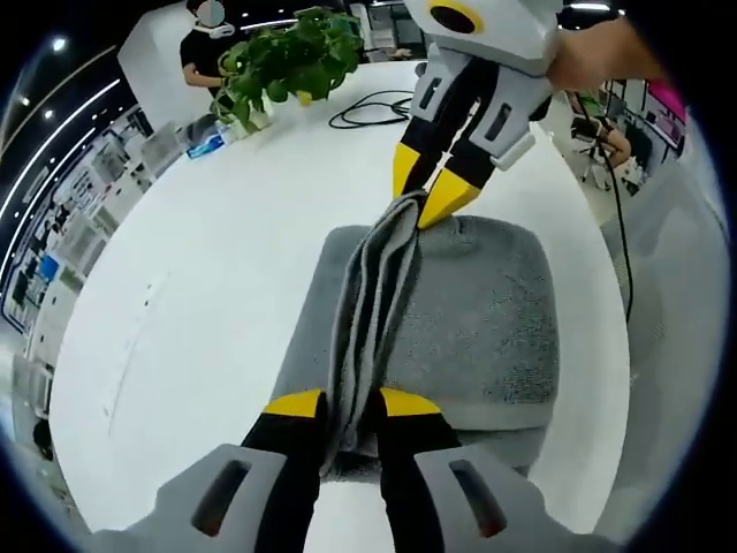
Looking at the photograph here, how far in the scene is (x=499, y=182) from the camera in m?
0.261

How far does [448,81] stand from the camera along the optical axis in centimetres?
11.5

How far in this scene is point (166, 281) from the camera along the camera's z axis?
0.277 metres

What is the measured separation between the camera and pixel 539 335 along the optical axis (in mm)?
121

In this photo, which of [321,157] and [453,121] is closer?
[453,121]

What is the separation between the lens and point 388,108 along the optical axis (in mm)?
457

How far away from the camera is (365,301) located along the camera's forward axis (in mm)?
146

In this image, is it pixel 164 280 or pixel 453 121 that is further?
pixel 164 280

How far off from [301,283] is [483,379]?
0.174 metres

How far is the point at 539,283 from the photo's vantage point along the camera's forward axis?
0.138 metres

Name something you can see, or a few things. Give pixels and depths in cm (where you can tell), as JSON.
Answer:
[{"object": "standing person", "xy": [207, 29]}, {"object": "black cable", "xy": [369, 113]}, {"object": "grey towel", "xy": [484, 323], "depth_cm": 13.2}, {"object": "potted plant", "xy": [282, 63]}, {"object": "round white table", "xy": [207, 288], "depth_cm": 24.9}]

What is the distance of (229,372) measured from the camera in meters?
0.187

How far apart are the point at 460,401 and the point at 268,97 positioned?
573mm

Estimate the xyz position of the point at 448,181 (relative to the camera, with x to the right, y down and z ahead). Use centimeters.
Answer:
(5.6, -6.3, 13.9)

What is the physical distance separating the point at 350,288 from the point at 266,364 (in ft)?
0.339

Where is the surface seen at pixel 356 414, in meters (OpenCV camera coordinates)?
(-0.002, 0.067, 0.111)

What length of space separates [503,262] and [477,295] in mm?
36

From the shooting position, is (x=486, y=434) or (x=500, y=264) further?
(x=500, y=264)
